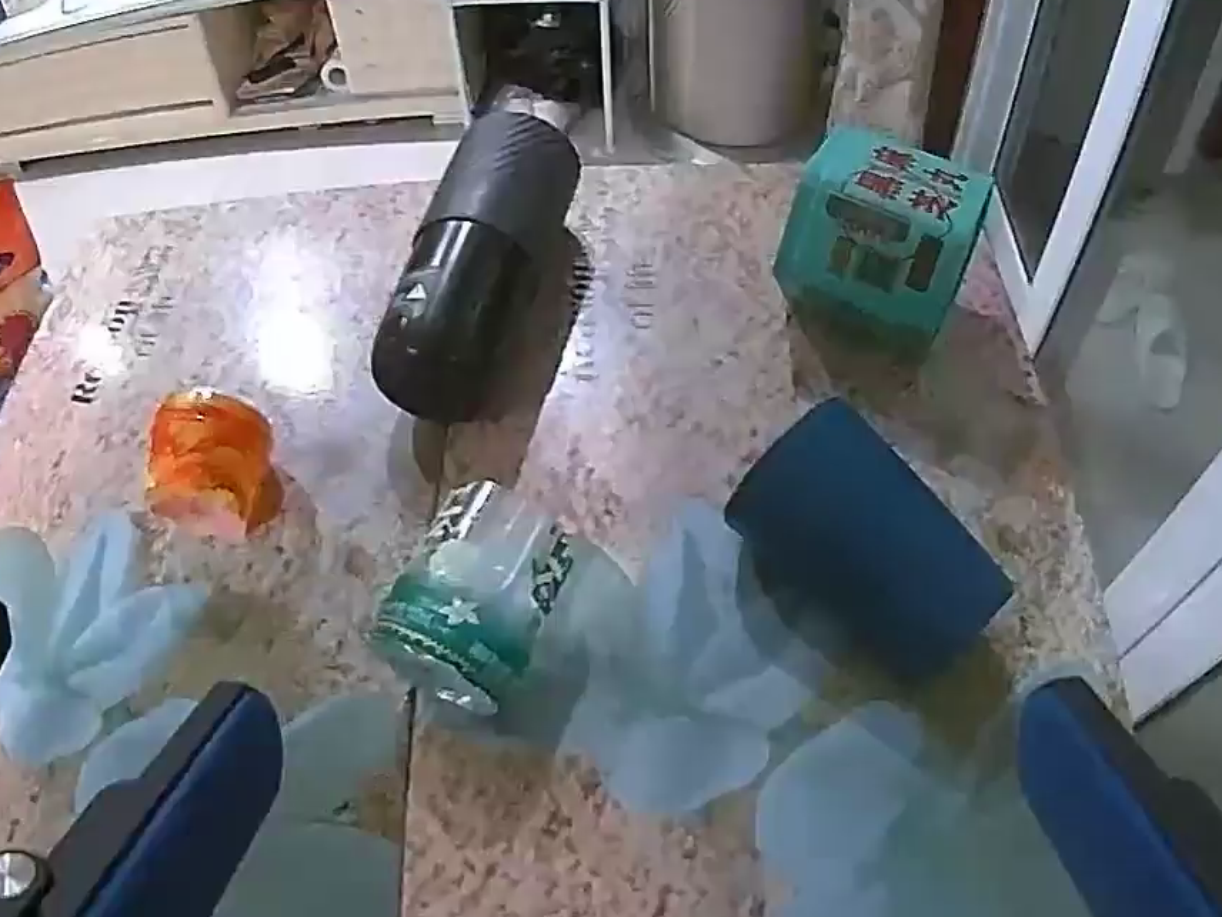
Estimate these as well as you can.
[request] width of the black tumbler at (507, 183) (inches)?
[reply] ~2.6 in
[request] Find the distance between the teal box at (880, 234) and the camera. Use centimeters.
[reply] ~41.2 cm
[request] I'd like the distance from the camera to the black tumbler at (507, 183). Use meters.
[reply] ~0.455 m
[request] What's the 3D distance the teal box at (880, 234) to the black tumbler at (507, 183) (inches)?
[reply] ~7.8 in
